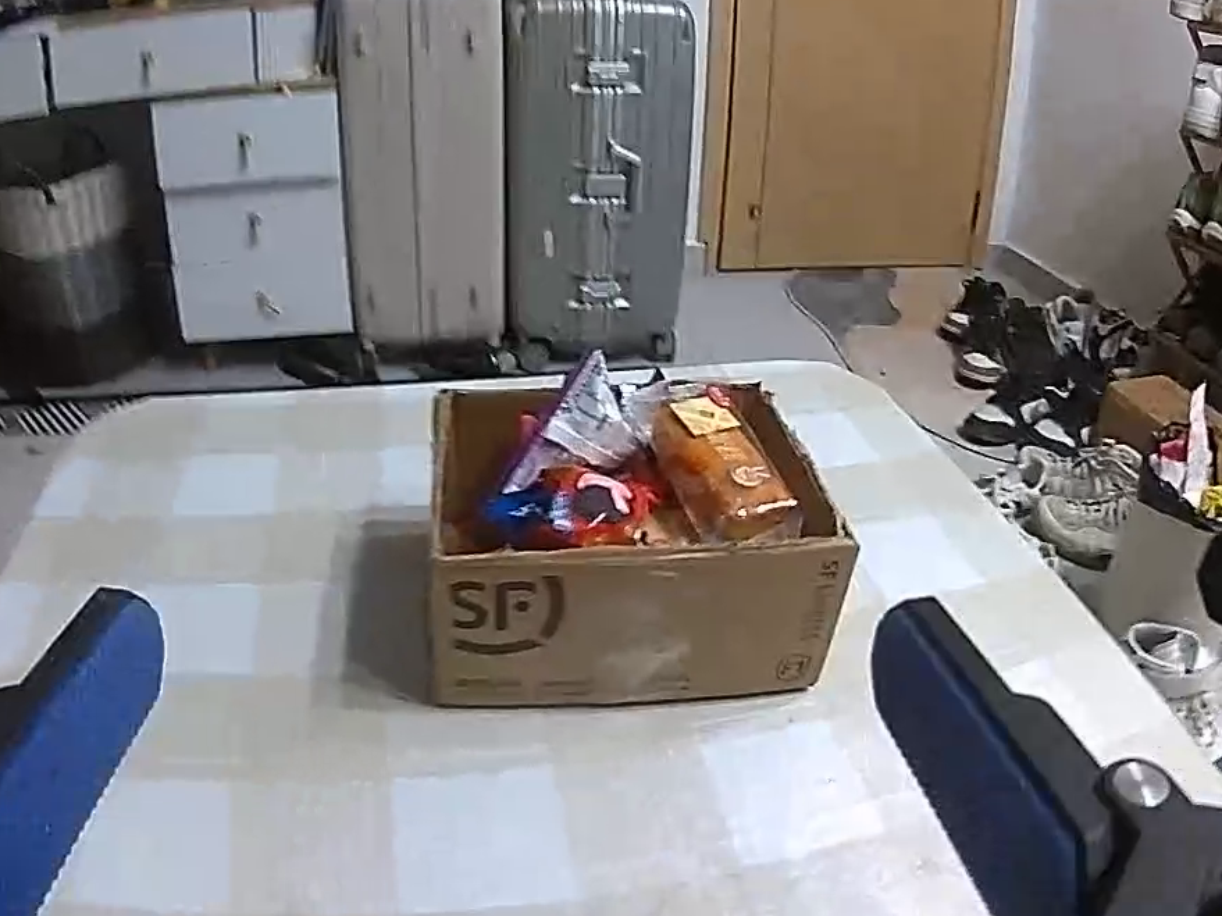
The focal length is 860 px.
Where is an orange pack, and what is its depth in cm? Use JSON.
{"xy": [723, 470], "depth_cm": 44.6}
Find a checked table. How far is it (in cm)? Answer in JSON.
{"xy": [403, 870], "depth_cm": 33.2}
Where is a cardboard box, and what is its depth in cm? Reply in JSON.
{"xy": [640, 565], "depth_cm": 39.0}
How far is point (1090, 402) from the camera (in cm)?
143.1
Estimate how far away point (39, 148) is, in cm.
163.3
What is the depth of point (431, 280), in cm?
167.2
